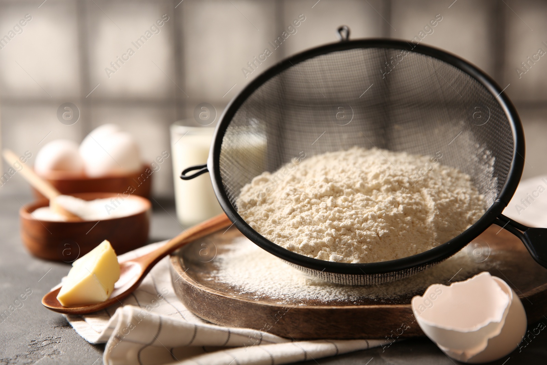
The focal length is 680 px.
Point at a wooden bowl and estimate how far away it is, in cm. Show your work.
Pixel: (82, 232)
Edge pixels: (21, 236), (148, 226)
Apparent size = sqrt((148 - 21)**2 + (236 - 226)**2) = 127 px
Real size ~ 8.9 cm
Depth = focal length * real size / apparent size = 680 * 8.9 / 127 = 47.7 cm
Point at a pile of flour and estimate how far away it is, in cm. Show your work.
Pixel: (361, 204)
Edge pixels: (238, 208), (483, 202)
Apparent size = sqrt((483 - 238)**2 + (208 - 202)**2) = 245 px
Real size ~ 14.4 cm
Depth = focal length * real size / apparent size = 680 * 14.4 / 245 = 40.0 cm
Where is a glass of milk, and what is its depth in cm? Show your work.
Pixel: (200, 186)
Edge pixels: (188, 119), (197, 223)
Apparent size = sqrt((197 - 188)**2 + (223 - 119)**2) = 104 px
Real size ~ 8.4 cm
Depth = focal length * real size / apparent size = 680 * 8.4 / 104 = 54.9 cm
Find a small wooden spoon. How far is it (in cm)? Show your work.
Pixel: (138, 269)
Edge pixels: (53, 310), (227, 218)
Apparent size = sqrt((227 - 53)**2 + (310 - 218)**2) = 197 px
Real size ~ 12.5 cm
Depth = focal length * real size / apparent size = 680 * 12.5 / 197 = 43.1 cm
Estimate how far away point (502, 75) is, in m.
0.584
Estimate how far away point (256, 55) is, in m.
0.641
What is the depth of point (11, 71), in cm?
73.4
